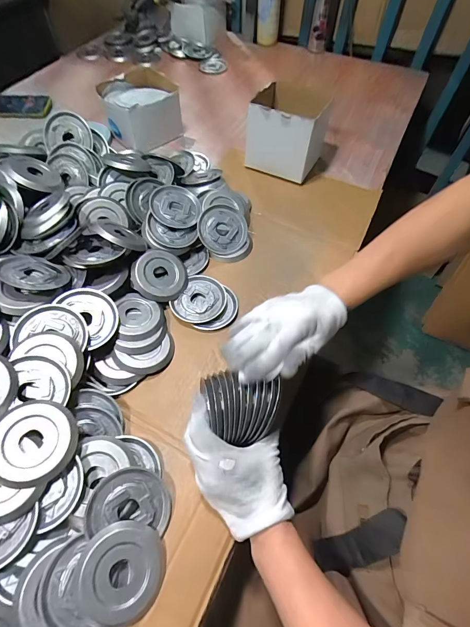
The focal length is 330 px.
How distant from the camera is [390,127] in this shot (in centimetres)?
82.9

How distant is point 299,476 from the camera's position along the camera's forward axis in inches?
18.49

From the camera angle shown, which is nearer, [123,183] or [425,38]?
[123,183]

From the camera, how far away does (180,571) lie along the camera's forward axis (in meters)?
0.335

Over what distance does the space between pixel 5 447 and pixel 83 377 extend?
0.106m

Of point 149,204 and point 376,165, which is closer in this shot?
point 149,204

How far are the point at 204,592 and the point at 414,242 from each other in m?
0.441

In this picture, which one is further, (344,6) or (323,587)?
(344,6)

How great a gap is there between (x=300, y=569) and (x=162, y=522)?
15.1cm

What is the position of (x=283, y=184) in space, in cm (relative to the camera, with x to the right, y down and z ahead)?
(9.9, -26.4, 67.1)

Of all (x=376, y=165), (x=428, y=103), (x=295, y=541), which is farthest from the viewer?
(x=428, y=103)

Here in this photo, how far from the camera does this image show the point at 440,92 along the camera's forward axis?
1044 millimetres

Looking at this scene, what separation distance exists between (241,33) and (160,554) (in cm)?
170.2

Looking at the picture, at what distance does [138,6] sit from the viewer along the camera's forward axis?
127.0 centimetres

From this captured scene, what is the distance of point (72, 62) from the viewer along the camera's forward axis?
1.155m

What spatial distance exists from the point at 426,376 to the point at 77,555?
4.298 feet

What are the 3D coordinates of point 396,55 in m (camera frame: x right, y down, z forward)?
(0.535, -0.855, 1.089)

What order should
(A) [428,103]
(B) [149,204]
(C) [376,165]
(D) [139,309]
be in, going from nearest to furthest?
(D) [139,309]
(B) [149,204]
(C) [376,165]
(A) [428,103]

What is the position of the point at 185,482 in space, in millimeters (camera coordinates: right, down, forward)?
(-58, 196, 379)

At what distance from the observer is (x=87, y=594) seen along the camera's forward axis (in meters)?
0.306

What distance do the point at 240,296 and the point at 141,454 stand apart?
264 millimetres

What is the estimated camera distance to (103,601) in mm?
307

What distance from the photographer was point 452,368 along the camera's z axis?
1.265 metres
